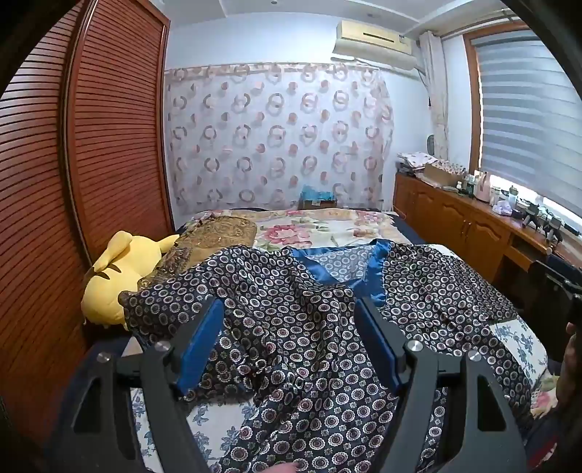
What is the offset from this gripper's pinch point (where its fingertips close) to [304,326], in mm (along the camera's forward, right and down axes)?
(179, 23, 88)

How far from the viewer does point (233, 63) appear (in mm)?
1556

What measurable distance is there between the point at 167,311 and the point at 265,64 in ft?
7.205

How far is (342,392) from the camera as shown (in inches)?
8.42

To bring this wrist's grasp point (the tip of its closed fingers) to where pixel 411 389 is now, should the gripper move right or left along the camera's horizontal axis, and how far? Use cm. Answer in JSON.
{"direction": "right", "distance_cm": 3.7}

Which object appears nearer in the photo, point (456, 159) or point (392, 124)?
point (456, 159)

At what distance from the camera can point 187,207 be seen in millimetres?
2112

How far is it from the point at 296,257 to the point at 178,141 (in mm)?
1999

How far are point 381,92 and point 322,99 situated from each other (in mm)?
629

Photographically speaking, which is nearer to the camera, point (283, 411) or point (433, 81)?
point (283, 411)

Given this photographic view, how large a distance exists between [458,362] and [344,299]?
279 millimetres

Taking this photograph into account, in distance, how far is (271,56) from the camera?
5.119ft

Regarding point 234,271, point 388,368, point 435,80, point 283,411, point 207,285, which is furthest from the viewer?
point 435,80

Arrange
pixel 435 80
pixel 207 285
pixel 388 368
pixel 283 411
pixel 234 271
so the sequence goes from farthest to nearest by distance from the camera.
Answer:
pixel 435 80, pixel 234 271, pixel 207 285, pixel 283 411, pixel 388 368

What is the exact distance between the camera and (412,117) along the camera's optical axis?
187.3 centimetres

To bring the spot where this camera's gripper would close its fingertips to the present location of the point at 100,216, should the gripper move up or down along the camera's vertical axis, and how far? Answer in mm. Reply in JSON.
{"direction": "up", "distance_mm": 129}

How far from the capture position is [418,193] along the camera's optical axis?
1.797 metres

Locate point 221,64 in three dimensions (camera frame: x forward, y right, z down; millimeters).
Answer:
(1544, -634, -1668)

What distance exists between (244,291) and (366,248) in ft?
0.908

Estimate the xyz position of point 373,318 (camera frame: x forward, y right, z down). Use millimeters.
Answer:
(90, 37, 34)

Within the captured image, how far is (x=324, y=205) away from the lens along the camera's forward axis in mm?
2016

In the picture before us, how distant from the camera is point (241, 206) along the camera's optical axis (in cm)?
216.8

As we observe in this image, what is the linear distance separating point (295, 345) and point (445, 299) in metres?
0.278

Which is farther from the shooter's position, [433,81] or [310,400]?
[433,81]

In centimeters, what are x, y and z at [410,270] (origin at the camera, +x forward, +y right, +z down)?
(42.9, 25.9, 6.2)

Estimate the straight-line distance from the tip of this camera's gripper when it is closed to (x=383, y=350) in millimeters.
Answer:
68

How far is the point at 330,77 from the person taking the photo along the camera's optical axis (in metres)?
1.687
